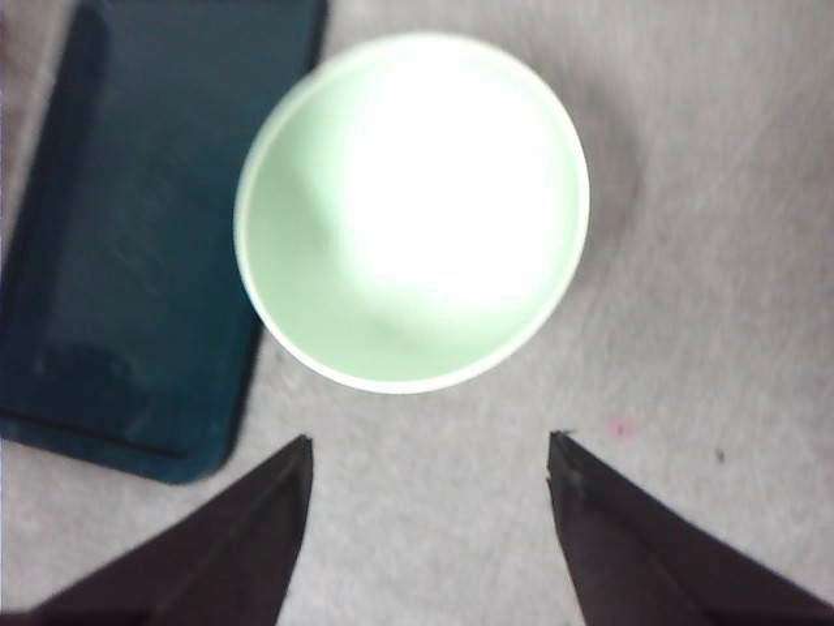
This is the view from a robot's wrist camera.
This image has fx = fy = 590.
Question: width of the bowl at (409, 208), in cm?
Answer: 13.7 cm or so.

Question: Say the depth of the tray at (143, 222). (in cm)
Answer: 30.7 cm from the camera.

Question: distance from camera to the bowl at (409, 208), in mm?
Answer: About 279 mm from the camera.

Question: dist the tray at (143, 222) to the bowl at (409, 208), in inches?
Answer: Best guess: 5.6 in.

